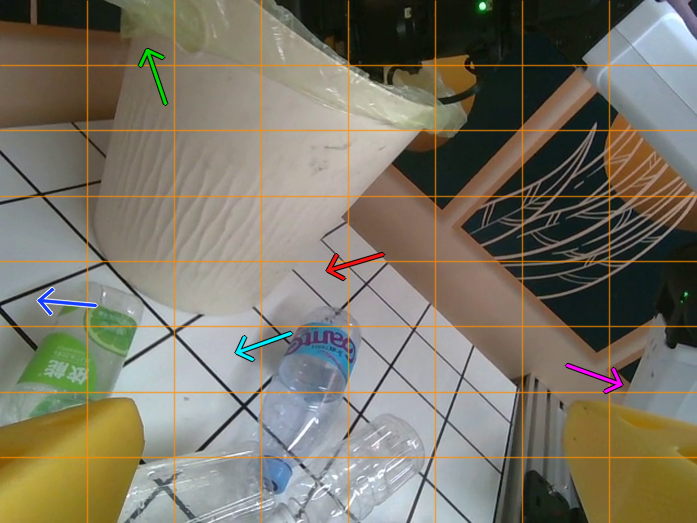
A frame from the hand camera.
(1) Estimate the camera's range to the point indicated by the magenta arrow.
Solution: ~0.714 m
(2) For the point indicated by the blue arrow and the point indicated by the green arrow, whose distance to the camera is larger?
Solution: The point indicated by the blue arrow
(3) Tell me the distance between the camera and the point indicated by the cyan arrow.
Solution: ~0.450 m
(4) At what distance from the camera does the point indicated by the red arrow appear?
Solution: ~0.629 m
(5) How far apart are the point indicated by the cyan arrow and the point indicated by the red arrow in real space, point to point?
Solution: ~0.216 m
